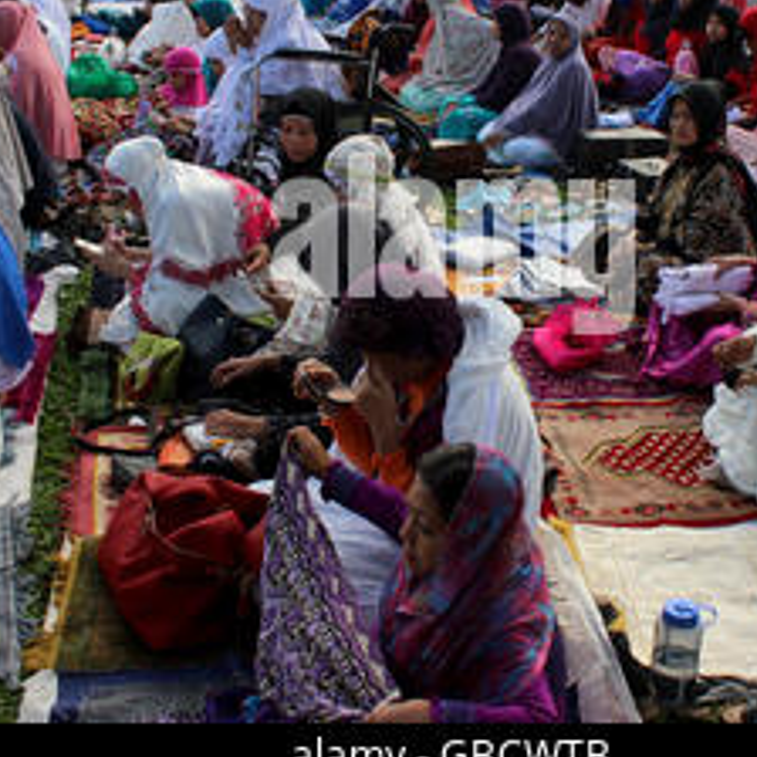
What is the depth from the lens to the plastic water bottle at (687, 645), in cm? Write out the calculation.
Opposite edges: (693, 600), (667, 703)
Real size across the line of sight ≈ 24.5 cm
Size in pixels = sqrt((693 - 667)^2 + (703 - 600)^2) = 106 px
Focal length ≈ 1330 px
Depth = focal length * real size / size in pixels = 1330 * 24.5 / 106 = 307.4 cm
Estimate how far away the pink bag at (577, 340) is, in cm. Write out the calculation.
Opposite edges: (530, 336), (622, 336)
Real size across the line of sight ≈ 34.9 cm
Size in pixels = 622 - 530 = 92 px
Depth = focal length * real size / size in pixels = 1330 * 34.9 / 92 = 504.5 cm
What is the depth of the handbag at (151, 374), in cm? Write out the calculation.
Opposite edges: (151, 332), (151, 406)
Real size across the line of sight ≈ 24.9 cm
Size in pixels = 406 - 332 = 74 px
Depth = focal length * real size / size in pixels = 1330 * 24.9 / 74 = 447.5 cm
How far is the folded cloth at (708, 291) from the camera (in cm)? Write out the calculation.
Opposite edges: (655, 291), (752, 281)
Real size across the line of sight ≈ 35.8 cm
Size in pixels = sqrt((752 - 655)^2 + (291 - 281)^2) = 98 px
Depth = focal length * real size / size in pixels = 1330 * 35.8 / 98 = 485.9 cm
